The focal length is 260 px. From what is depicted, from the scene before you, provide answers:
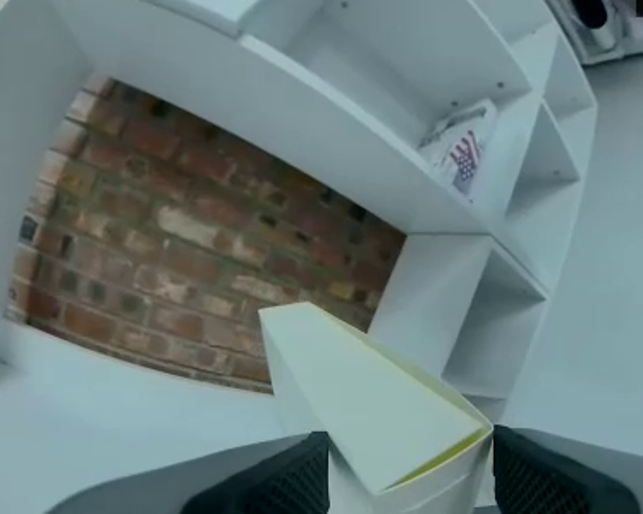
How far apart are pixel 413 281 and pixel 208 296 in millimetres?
394

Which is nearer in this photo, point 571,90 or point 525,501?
point 525,501

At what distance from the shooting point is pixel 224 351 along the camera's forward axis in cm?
52.4

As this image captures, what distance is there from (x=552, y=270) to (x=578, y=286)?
353 mm

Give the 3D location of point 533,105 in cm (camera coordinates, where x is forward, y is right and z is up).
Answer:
(35.7, 36.2, 30.5)

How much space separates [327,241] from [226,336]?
0.939 ft

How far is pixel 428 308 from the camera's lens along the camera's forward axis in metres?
0.400

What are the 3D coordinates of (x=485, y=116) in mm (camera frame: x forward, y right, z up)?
(396, 277, 273)

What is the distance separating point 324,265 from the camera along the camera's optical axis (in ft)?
1.900

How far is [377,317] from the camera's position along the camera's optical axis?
528 mm

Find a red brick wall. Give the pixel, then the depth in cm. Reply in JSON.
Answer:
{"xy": [188, 251], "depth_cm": 49.9}

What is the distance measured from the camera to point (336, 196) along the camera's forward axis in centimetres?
57.8

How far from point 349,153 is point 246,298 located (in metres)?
0.343

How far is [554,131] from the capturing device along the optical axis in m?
0.392

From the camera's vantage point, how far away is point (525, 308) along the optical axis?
18.09 inches

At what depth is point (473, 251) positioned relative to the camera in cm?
35.8

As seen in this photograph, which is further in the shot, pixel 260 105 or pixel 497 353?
pixel 497 353
